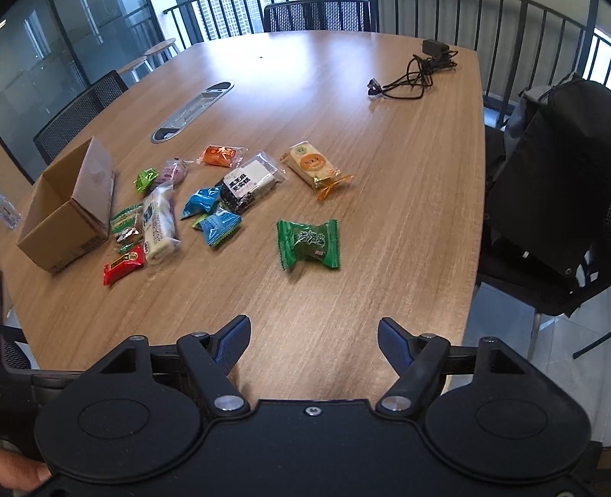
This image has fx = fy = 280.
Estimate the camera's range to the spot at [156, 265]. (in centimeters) About 32.8 centimeters
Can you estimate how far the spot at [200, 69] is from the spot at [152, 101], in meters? About 0.197 meters
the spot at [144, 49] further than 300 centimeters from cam No
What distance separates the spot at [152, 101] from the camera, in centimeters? About 65.0 centimeters
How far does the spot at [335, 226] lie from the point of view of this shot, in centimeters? About 30.8 centimeters
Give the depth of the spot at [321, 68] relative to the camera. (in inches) About 22.7 inches
